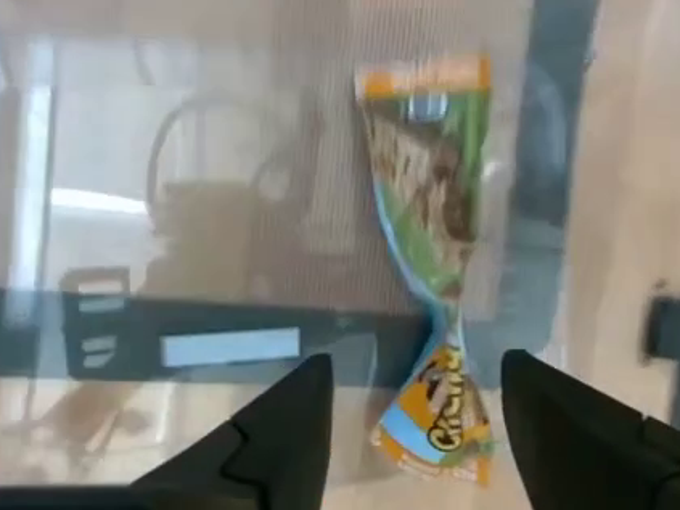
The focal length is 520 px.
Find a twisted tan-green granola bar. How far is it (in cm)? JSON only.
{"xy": [426, 193], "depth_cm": 17.7}
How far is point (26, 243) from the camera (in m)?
0.15
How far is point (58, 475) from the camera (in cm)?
15.4
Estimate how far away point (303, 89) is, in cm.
16.3
